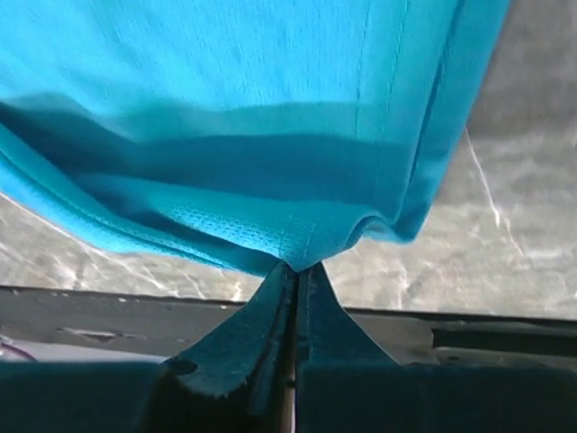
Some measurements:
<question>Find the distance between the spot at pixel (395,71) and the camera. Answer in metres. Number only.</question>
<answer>0.118</answer>
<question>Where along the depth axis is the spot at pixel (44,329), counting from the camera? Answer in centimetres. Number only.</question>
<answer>46.9</answer>
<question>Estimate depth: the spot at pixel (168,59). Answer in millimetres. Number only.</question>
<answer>133</answer>
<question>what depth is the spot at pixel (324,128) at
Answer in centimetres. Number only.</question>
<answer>14.1</answer>
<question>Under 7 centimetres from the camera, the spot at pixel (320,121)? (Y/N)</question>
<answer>N</answer>
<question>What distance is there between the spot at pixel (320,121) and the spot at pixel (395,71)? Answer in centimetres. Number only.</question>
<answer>2.8</answer>
